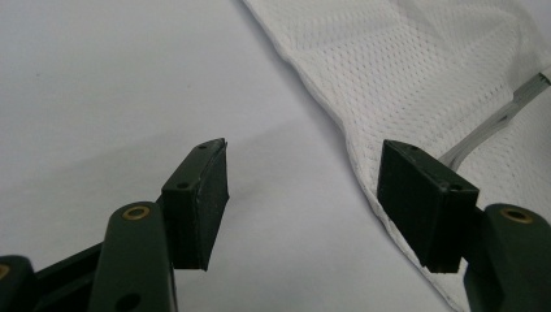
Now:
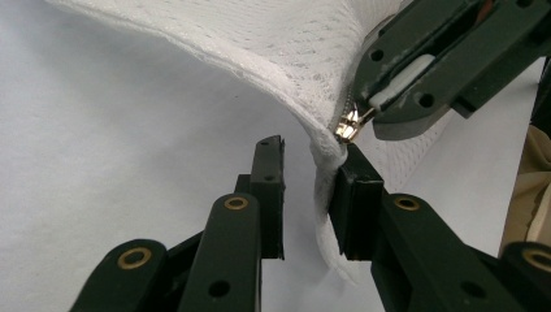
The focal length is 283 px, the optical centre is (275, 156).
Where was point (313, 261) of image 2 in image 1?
[412, 284]
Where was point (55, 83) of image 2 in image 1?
[259, 98]
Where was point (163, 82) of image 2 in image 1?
[324, 113]
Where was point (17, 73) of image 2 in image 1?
[241, 87]
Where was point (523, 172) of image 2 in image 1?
out of view
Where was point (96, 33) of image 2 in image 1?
[288, 69]
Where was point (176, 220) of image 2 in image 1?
[318, 215]
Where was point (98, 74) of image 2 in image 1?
[285, 98]
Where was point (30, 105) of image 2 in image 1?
[244, 109]
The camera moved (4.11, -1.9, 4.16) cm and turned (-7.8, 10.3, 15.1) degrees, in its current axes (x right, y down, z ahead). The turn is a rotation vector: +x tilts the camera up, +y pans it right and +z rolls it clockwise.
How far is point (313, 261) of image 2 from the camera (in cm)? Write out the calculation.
In image 1: (412, 284)
Lens distortion: small
Corrected for the turn = (412, 284) rotated by (7.8, -10.3, -15.1) degrees = (370, 204)
Parallax in x = 370 - 313 = 57 px
Pixels from centre = 370 - 275 = 95 px
Depth = (focal length × move right - pixels from centre × move ahead) / parallax = (283 × 4.11 - 95 × 4.16) / 57 = (1163.13 - 395.2) / 57 = 767.93 / 57 = 13.5 cm
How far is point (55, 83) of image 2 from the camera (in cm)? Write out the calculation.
In image 1: (259, 98)
Lens distortion: small
Corrected for the turn = (259, 98) rotated by (7.8, -10.3, -15.1) degrees = (185, 68)
Parallax in x = 185 - 55 = 130 px
Pixels from centre = 185 - 275 = -90 px
Depth = (focal length × move right - pixels from centre × move ahead) / parallax = (283 × 4.11 - (-90) × 4.16) / 130 = (1163.13 - (-374.4)) / 130 = 1537.53 / 130 = 11.8 cm
